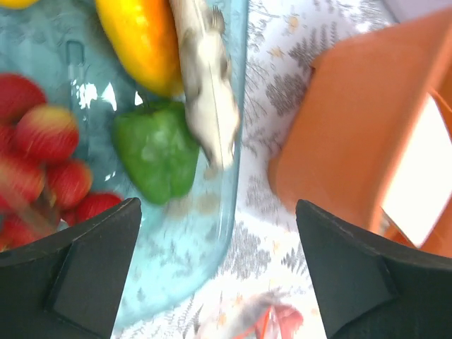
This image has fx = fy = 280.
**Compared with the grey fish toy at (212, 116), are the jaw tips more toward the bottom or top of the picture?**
Bottom.

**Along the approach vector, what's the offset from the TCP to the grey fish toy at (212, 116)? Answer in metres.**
0.074 meters.

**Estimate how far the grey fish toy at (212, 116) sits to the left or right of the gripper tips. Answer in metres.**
Left by 0.004 meters.

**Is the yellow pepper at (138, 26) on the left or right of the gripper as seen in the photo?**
Left.

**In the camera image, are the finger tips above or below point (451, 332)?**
Above.

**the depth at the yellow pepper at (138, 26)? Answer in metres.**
0.203 meters.

